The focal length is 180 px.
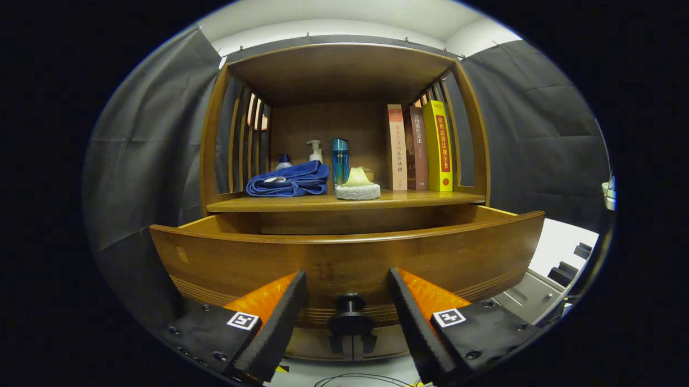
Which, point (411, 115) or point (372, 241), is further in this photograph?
point (411, 115)

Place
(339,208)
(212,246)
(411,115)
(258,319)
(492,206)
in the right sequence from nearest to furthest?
1. (258,319)
2. (212,246)
3. (339,208)
4. (411,115)
5. (492,206)

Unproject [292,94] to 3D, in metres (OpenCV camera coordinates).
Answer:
(-0.196, -0.436, 0.582)

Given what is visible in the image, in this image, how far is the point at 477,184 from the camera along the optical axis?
341mm

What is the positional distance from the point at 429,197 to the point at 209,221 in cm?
43.0

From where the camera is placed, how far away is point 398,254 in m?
0.144

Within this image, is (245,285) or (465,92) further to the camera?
(465,92)

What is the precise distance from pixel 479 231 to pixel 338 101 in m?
0.744

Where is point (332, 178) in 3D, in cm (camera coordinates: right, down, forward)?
(-4.4, -6.4, 69.8)

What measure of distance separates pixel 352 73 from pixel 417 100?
31.2 centimetres

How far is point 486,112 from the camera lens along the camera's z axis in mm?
996

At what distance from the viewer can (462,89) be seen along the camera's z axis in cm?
32.3

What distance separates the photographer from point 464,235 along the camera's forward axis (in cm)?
14.4

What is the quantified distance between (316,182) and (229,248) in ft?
1.029

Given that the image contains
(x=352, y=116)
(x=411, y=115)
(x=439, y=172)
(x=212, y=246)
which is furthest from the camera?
(x=352, y=116)

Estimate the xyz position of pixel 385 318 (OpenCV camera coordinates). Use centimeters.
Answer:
(4.4, 15.1, 14.7)

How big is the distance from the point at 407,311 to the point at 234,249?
155 mm

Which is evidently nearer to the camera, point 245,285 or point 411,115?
point 245,285

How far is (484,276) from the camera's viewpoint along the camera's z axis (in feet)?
0.485

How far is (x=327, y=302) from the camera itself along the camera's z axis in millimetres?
145

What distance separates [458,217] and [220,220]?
53.2 centimetres

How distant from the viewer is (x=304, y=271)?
0.143 m

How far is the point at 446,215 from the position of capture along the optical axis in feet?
1.402
